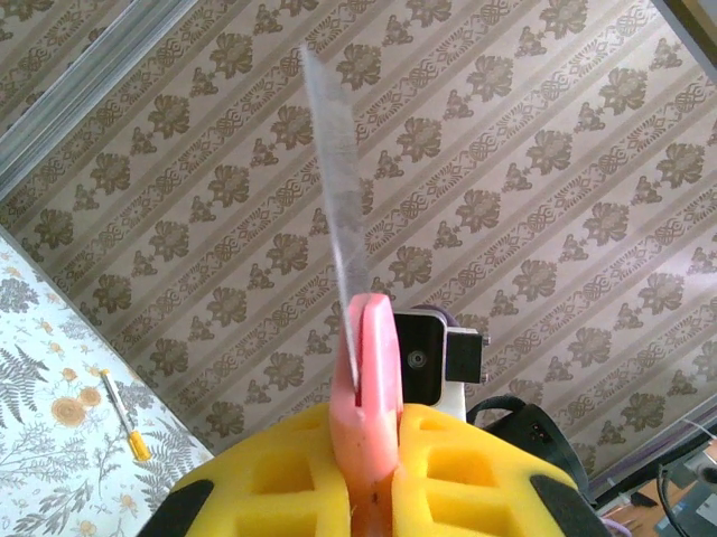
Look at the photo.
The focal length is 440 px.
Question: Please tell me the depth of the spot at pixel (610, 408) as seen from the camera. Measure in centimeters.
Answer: Close to 70.3 centimeters.

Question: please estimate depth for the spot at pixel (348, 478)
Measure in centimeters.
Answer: Close to 6.6 centimeters.

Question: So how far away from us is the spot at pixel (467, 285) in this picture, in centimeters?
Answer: 68.8 centimeters, roughly.

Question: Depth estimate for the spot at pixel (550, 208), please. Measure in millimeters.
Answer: 666 millimeters.

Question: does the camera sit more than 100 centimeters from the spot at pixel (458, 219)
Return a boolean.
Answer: False

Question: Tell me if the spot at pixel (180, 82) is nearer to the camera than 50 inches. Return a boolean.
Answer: True

